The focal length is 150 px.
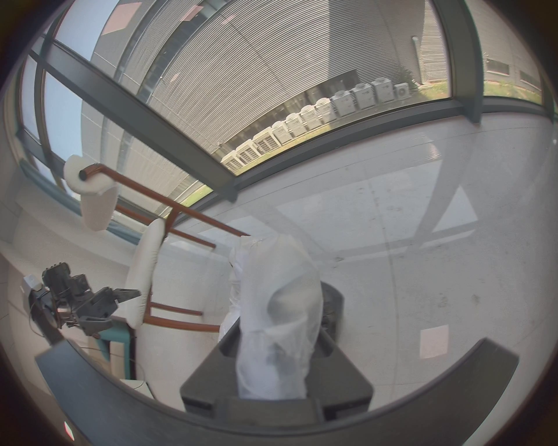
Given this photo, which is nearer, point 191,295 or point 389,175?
point 389,175

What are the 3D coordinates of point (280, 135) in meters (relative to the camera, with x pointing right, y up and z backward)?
(0.016, 0.470, -0.735)

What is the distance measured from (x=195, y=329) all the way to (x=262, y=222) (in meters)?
0.55

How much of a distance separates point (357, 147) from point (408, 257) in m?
0.52

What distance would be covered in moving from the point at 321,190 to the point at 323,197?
36 mm

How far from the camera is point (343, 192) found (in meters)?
0.57

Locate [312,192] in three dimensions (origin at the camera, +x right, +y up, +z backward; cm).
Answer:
(15.8, 14.0, -65.7)

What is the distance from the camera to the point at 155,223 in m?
0.44

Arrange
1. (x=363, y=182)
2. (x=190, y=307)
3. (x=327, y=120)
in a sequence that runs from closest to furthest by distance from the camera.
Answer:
(x=363, y=182), (x=327, y=120), (x=190, y=307)

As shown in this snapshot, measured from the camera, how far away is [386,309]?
1.086 ft

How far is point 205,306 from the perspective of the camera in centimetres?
77.4

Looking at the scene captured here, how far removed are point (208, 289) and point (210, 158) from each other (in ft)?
2.69

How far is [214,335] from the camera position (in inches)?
24.95

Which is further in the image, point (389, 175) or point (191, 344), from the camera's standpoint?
point (191, 344)

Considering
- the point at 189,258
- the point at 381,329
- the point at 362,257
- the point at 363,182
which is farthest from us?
the point at 189,258

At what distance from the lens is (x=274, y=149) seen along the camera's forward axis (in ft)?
2.69

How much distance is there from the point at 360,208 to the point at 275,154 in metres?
0.59

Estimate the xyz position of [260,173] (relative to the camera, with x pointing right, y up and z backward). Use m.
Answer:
(-0.102, 0.301, -0.883)

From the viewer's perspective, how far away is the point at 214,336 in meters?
0.63

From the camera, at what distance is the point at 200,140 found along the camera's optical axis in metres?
0.78

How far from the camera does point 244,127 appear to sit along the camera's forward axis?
27.72 inches

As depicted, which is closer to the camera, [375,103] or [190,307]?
[375,103]

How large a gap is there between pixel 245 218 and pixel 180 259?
2.798 feet
